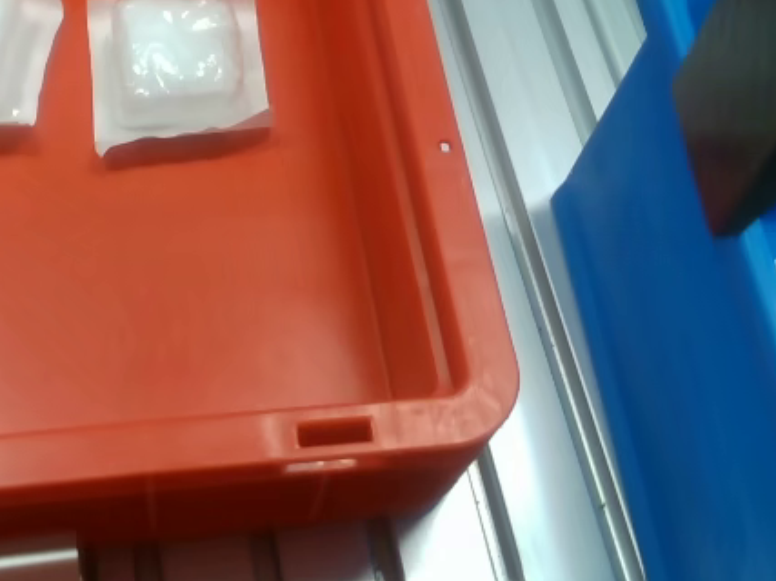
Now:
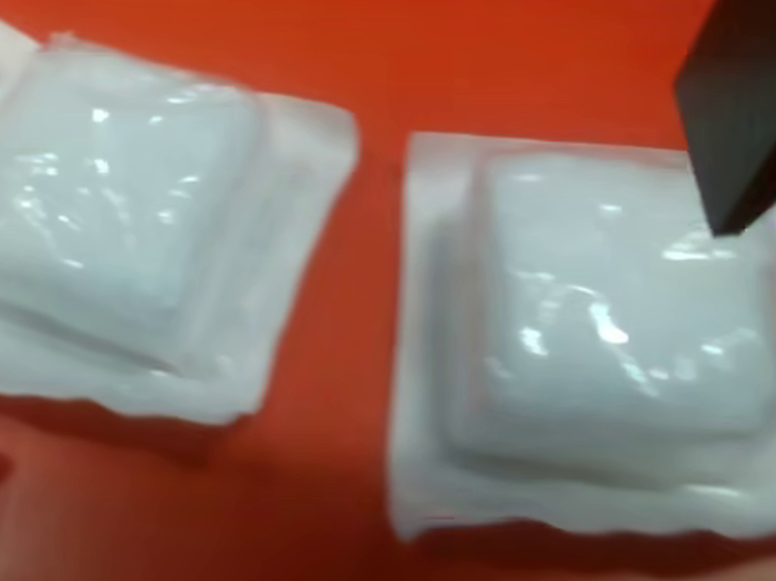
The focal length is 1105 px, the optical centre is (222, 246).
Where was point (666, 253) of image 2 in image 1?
[190, 28]
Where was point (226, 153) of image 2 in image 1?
[2, 13]
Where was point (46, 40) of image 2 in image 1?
out of view
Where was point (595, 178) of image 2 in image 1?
[160, 4]
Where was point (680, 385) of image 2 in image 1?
[198, 78]
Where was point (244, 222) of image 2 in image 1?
[15, 45]
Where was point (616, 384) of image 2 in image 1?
[174, 80]
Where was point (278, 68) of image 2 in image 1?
out of view
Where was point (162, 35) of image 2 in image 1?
out of view
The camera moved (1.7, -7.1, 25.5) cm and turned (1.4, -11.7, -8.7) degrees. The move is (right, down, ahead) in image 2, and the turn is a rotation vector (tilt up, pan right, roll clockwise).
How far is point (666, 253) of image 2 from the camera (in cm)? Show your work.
Same point in image 1: (190, 28)
Lens distortion: small
With the camera's turn undone = (190, 28) rotated by (-1.4, 11.7, 8.7) degrees = (449, 67)
Shift in x = 449 − 666 = -217 px
Pixels from centre = 449 − 222 = 227 px
Depth = (focal length × move right − pixels from centre × move ahead) ÷ shift = (1105 × 1.7 − 227 × 25.5) ÷ (-217) = (1878.5 − 5788.5) ÷ (-217) = -3910 ÷ (-217) = 18.0 cm
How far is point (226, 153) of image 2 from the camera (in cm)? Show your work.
Same point in image 1: (2, 13)
Lens distortion: small
With the camera's turn undone = (2, 13) rotated by (-1.4, 11.7, 8.7) degrees = (265, 32)
Shift in y = 32 − 153 = -121 px
Pixels from centre = 32 − 246 = -214 px
Depth = (focal length × move down − pixels from centre × move ahead) ÷ shift = (1105 × (-7.1) − (-214) × 25.5) ÷ (-121) = (-7845.5 − (-5457)) ÷ (-121) = -2388.5 ÷ (-121) = 19.7 cm
